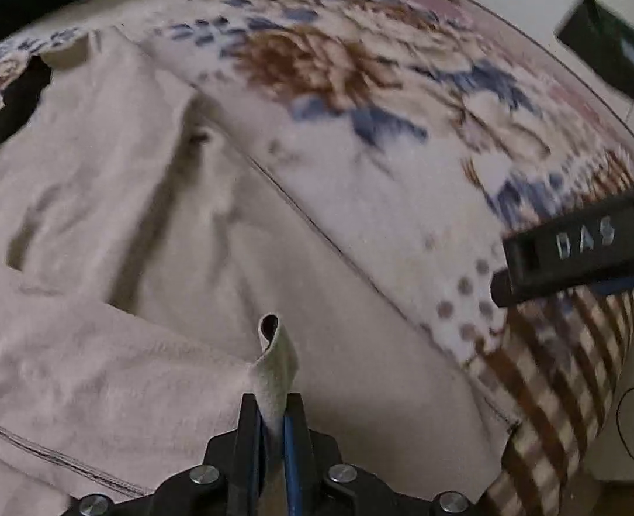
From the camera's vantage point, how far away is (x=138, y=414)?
4.99 inches

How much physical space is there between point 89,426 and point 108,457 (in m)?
0.016

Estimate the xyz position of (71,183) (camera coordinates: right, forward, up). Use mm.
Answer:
(-175, 214, 61)

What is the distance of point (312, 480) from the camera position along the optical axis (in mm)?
70

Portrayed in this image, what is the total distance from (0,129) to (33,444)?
316 millimetres

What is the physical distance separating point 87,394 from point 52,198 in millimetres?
161

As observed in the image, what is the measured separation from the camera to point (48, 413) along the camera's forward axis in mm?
119

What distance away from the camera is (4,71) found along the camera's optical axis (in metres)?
0.291

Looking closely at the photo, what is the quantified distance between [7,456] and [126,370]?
0.090 metres

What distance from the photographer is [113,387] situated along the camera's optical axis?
5.13 inches

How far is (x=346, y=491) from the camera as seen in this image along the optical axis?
64mm

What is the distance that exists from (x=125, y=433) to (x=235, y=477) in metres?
0.086

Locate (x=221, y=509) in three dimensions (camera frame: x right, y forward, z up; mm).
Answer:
(-18, 57, -50)

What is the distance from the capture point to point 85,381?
129mm

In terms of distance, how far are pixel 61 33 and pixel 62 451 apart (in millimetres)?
512

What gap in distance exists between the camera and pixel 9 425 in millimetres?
114

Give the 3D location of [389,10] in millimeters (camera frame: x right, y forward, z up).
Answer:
(116, 421, 359)

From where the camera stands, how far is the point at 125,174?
216mm
